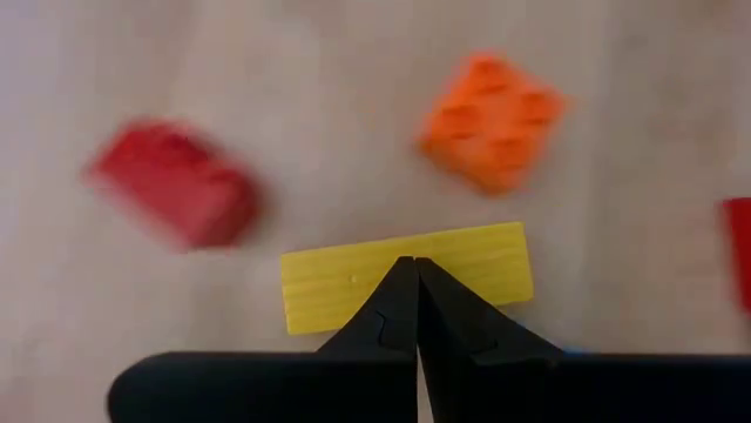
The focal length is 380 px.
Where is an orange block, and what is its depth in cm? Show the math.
Location: (496, 113)
Opposite edges: (462, 173), (520, 72)
Size in pixels = sqrt((520 - 462)^2 + (173 - 72)^2) = 116 px
True size: about 3.4 cm
Distance from the camera = focal length * true size / size in pixels = 380 * 3.4 / 116 = 11.1 cm
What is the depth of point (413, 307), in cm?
7.5
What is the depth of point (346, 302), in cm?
10.0
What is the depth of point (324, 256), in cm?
10.1
